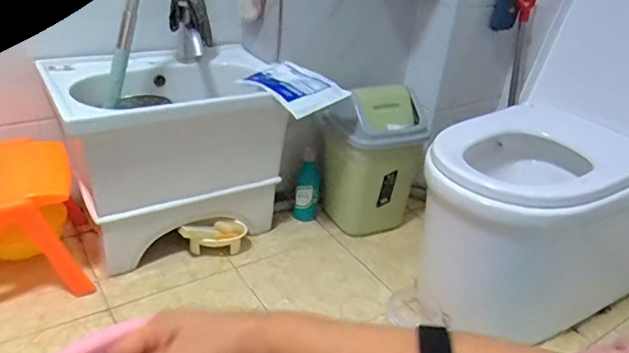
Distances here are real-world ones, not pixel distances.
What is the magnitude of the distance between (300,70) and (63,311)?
0.819m

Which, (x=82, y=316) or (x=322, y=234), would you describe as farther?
(x=322, y=234)

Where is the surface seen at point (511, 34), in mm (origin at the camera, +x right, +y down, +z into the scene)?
(673, -486, 1740)

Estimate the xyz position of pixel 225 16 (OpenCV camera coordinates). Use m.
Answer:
(-0.272, -0.490, 1.564)

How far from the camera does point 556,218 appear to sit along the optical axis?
950mm

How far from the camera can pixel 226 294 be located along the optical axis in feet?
3.962

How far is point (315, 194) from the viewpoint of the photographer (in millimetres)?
1571

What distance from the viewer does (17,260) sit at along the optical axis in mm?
1201

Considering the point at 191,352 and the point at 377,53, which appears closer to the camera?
the point at 191,352

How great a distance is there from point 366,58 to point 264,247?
0.698 metres

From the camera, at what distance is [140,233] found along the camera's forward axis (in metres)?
1.303

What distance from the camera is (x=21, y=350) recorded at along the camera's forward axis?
1041 mm

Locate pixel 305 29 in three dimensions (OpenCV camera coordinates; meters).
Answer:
(-0.031, -0.483, 1.670)

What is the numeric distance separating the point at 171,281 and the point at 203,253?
112mm

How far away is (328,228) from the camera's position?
1578 millimetres

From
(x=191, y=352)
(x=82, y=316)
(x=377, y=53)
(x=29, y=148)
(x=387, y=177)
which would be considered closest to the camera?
(x=191, y=352)

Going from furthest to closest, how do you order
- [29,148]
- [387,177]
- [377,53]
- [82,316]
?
[377,53] > [387,177] > [29,148] > [82,316]

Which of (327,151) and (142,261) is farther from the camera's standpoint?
(327,151)

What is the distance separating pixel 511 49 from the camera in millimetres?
1800

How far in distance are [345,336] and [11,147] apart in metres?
1.187

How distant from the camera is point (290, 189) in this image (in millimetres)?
1521

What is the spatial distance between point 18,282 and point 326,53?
110.8 cm

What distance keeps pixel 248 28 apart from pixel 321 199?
22.24 inches
